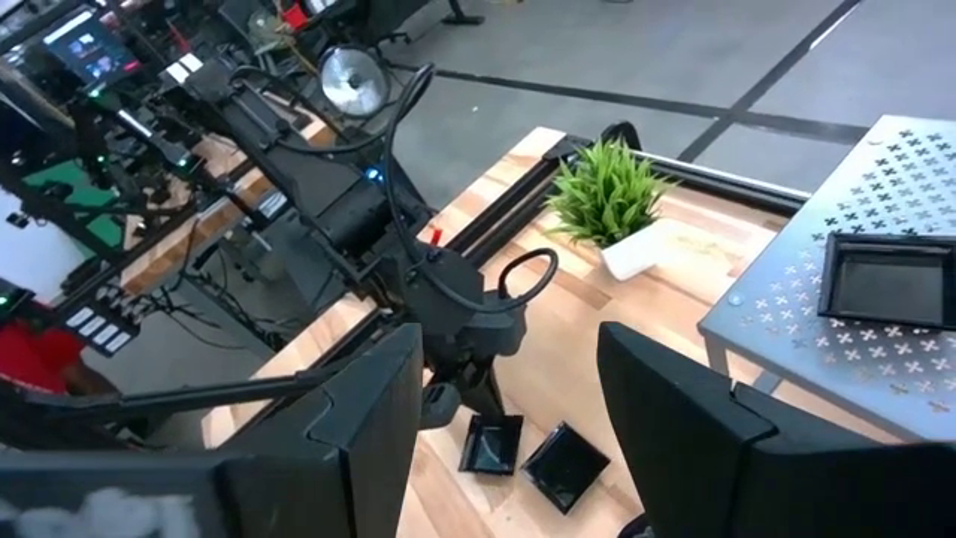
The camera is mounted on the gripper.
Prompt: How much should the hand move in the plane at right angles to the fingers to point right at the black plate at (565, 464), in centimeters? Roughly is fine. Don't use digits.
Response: Seven centimetres to the right, twenty-eight centimetres down

